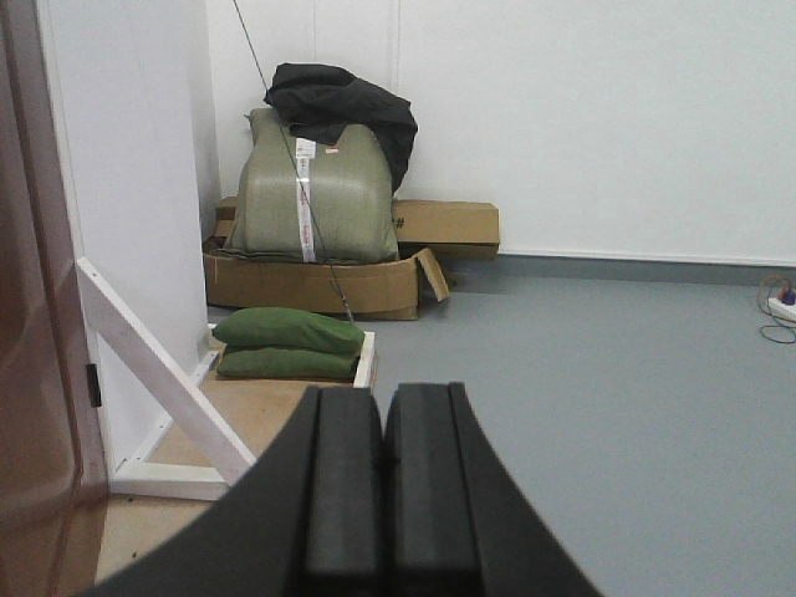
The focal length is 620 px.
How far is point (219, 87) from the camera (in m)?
2.702
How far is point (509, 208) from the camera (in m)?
2.784
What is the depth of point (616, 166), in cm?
268.0
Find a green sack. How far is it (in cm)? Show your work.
Pixel: (258, 326)
Edge pixels: (218, 323), (363, 335)
Apparent span = √((363 − 218)² + (335 − 323)²) = 145 px
Real span ≈ 45.3 cm
Distance from the camera = focal length × real span / apparent span = 620 × 45.3 / 145 = 193.7 cm
